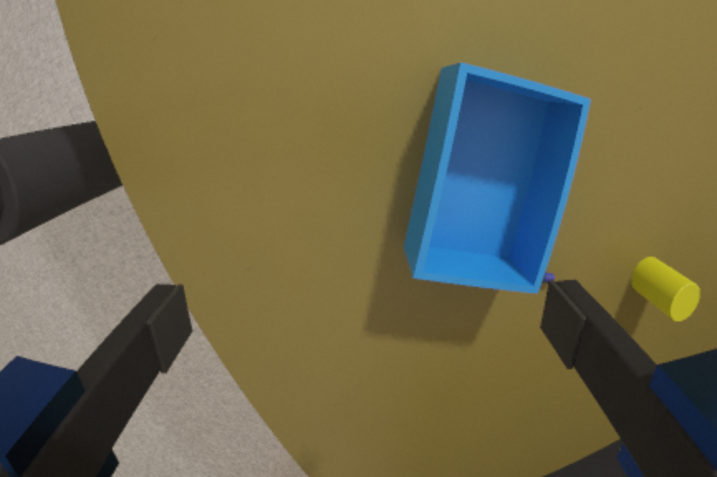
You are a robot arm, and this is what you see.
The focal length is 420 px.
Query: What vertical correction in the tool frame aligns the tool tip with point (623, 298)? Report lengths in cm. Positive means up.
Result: -11
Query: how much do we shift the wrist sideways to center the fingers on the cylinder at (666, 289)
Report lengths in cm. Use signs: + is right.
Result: 23
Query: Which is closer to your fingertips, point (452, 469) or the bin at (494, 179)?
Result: bin at (494, 179)
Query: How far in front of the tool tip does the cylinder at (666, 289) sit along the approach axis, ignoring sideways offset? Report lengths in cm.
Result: 13
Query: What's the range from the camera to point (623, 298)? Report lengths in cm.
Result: 31
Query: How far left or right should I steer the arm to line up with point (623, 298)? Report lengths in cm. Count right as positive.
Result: 22
